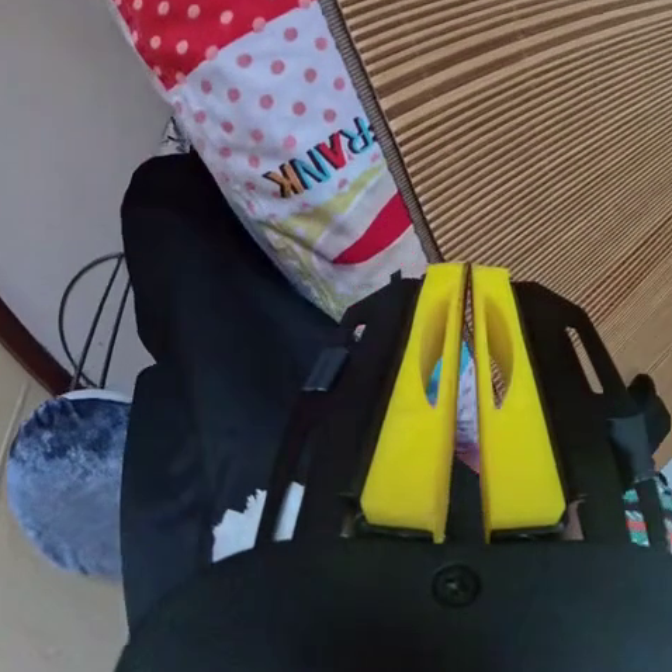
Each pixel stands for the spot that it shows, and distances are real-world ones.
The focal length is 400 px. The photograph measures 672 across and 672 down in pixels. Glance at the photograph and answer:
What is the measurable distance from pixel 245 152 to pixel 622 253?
0.414m

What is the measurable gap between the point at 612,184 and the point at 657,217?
0.127 m

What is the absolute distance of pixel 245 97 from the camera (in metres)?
0.197

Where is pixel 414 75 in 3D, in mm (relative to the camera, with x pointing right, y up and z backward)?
(39, 162, -212)

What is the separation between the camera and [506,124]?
247 mm

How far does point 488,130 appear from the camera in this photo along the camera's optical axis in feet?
0.806

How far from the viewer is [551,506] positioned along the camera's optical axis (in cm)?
5.9

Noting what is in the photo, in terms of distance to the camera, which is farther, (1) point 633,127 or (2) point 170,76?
(1) point 633,127

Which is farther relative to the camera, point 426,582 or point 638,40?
point 638,40

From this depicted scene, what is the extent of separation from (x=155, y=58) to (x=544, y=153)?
0.966 ft

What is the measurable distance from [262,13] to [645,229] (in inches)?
18.40

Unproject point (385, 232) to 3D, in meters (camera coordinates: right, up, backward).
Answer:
(0.031, 0.068, -0.258)

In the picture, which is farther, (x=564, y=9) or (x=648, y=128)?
(x=648, y=128)

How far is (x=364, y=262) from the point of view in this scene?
26.4 cm

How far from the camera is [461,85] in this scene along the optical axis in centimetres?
22.2

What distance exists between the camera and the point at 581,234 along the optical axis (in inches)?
13.05

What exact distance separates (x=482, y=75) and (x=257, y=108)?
15.5 centimetres

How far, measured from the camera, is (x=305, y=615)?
0.052 m

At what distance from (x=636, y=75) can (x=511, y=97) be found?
0.578 feet

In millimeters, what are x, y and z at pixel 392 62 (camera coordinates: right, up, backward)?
(24, 164, -204)

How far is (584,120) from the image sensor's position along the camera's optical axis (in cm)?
26.4

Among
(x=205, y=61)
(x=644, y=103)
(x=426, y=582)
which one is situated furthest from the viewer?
(x=644, y=103)

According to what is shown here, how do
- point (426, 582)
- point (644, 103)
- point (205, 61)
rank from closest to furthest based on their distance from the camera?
point (426, 582), point (205, 61), point (644, 103)
